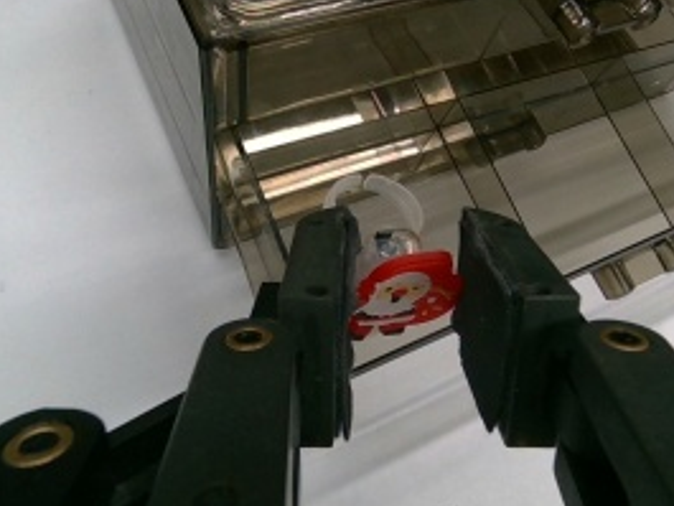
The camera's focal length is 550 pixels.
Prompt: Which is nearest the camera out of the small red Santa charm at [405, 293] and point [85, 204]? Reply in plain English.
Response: Weighing the small red Santa charm at [405, 293] against point [85, 204] for camera distance, the nearer is the small red Santa charm at [405, 293].

